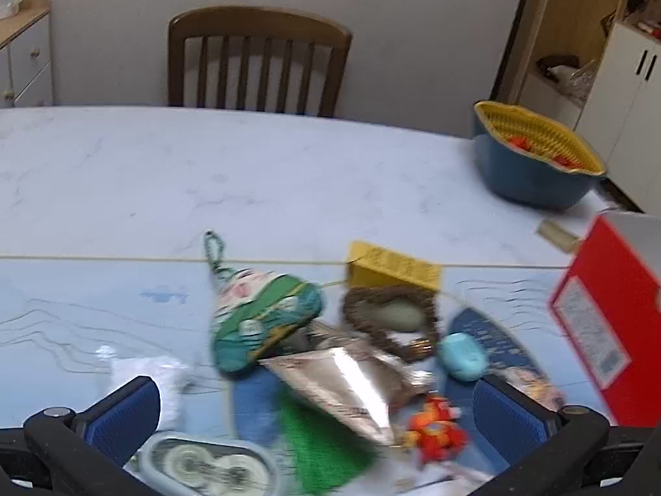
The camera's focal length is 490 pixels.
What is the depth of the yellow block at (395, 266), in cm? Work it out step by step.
Physical size ~ 7.9 cm
Opposite edges: (347, 263), (441, 269)
Apparent size = sqrt((441 - 347)**2 + (269 - 263)**2) = 94 px
Distance = focal length * physical size / apparent size = 490 * 7.9 / 94 = 41.2 cm
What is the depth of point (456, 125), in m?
1.471
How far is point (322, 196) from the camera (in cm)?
50.5
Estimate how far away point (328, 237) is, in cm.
45.3
